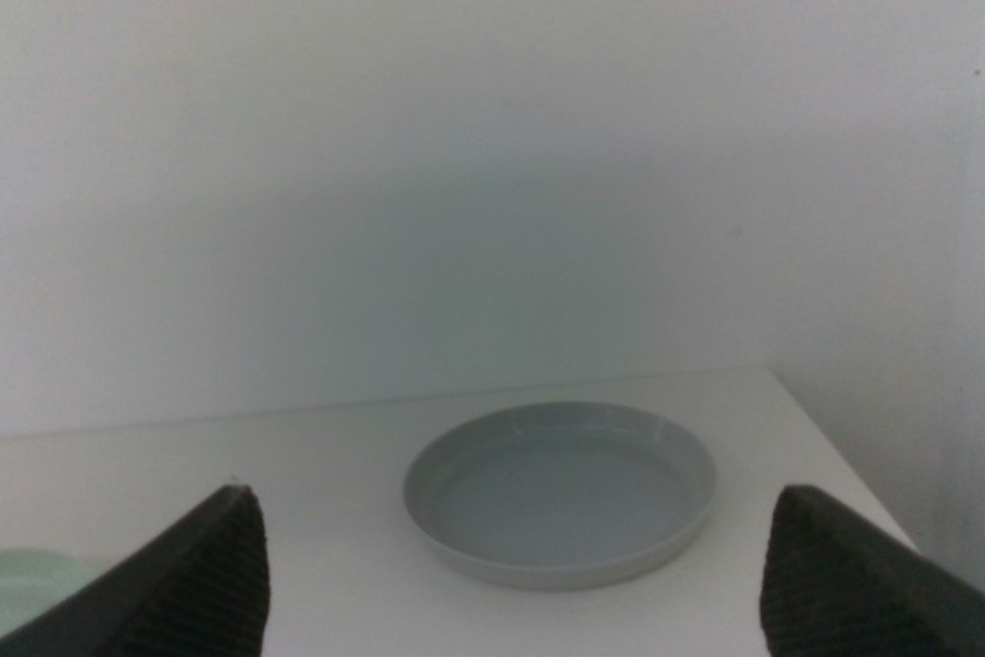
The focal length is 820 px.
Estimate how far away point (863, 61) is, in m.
0.569
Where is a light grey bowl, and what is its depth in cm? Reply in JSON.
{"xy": [562, 491], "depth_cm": 50.7}
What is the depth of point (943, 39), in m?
0.565
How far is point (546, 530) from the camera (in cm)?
47.2
